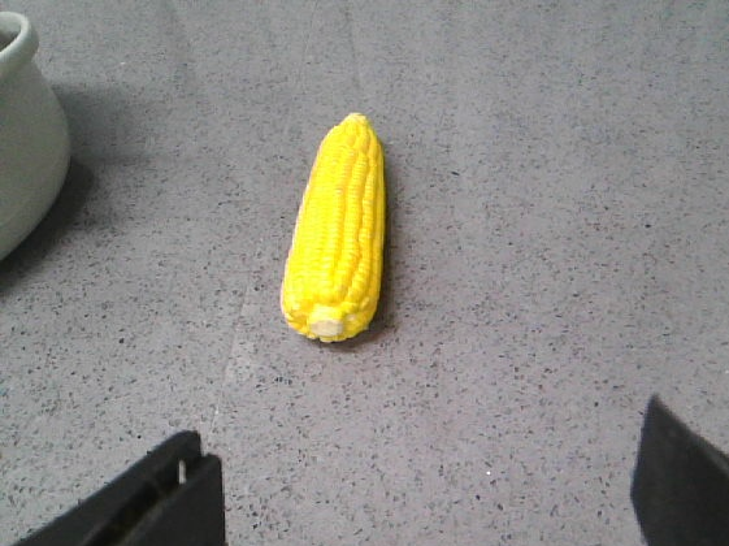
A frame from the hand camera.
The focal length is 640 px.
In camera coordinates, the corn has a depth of 318 mm.
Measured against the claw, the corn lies left.
